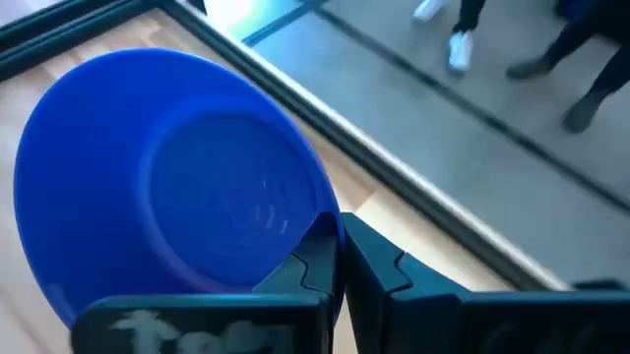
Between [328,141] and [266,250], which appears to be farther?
[328,141]

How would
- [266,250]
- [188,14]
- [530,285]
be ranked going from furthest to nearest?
1. [188,14]
2. [530,285]
3. [266,250]

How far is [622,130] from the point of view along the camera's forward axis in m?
1.569

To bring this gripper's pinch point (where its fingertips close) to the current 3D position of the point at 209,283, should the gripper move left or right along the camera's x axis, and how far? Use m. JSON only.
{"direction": "left", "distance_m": 0.059}

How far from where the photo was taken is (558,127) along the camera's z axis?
5.112ft

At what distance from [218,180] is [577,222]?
1661mm

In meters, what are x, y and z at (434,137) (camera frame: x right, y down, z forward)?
(0.566, -0.177, 1.490)

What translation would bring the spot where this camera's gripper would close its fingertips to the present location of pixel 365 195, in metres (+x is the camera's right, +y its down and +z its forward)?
(0.051, 0.005, 0.265)

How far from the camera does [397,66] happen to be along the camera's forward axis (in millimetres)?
1691

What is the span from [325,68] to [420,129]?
57.7 centimetres

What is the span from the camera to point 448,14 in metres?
1.922

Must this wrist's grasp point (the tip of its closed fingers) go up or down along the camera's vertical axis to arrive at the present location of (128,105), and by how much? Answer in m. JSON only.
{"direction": "up", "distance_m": 0.046}

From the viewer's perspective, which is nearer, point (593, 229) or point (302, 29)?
point (593, 229)

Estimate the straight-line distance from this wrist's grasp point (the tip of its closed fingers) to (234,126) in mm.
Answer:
65

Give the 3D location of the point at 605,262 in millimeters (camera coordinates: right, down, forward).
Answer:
(1159, 345, 1253)

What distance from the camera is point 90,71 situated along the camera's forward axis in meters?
0.108

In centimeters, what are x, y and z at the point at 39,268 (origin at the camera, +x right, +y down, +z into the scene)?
(-10.3, 3.5, 11.9)

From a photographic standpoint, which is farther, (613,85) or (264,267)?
(613,85)

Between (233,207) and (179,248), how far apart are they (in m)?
0.033

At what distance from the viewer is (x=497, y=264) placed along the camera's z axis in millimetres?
337

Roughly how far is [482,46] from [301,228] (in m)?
2.068

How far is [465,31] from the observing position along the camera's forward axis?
1658 mm

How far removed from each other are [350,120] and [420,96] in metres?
0.398

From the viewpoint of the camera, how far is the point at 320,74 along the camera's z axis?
1.635 metres

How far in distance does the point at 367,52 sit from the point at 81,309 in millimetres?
1800

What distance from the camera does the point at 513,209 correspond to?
133.8 centimetres

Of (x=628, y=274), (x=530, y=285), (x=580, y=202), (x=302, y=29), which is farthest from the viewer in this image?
(x=302, y=29)
